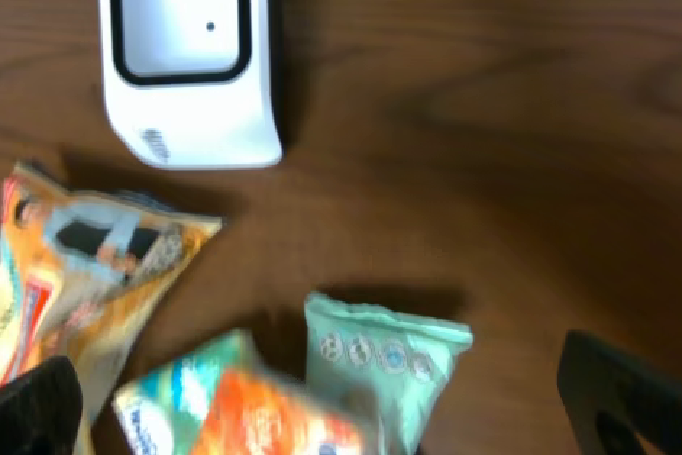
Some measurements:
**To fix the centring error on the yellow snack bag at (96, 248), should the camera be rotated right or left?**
left

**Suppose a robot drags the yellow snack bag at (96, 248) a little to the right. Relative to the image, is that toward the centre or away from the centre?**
toward the centre

